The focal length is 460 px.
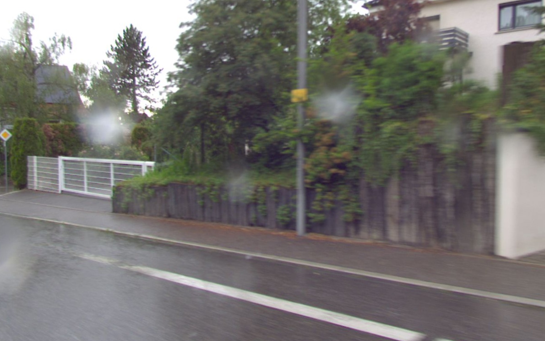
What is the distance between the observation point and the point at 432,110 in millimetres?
6764

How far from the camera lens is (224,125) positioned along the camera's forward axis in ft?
31.9

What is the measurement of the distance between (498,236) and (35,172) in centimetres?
1927

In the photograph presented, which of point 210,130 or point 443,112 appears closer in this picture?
point 443,112

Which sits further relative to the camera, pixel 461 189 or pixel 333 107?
pixel 333 107

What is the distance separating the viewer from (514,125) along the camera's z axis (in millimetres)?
5729

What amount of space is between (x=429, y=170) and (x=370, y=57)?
3230mm

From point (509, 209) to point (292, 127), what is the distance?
3882 mm

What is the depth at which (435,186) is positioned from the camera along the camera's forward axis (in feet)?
21.3

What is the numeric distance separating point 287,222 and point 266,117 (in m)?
2.54

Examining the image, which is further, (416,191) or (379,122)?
(379,122)

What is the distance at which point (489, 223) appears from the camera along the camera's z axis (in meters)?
6.03

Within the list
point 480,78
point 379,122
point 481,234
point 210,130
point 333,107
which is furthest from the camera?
point 210,130

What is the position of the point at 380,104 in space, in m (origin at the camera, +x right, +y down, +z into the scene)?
(1.65, -0.98, 6.87)

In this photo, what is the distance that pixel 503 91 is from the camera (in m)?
6.59

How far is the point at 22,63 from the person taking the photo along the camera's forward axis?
98.6 feet

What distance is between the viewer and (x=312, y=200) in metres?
8.04

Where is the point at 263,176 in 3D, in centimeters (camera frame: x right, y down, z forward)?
(-20, 13, 998)

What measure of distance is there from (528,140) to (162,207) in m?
8.18

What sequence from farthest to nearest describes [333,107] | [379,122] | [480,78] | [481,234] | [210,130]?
[210,130], [333,107], [379,122], [480,78], [481,234]

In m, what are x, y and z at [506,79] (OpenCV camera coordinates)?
(3.84, -1.45, 7.35)

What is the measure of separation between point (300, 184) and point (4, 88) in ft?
90.4

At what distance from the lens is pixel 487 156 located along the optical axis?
6.00 meters
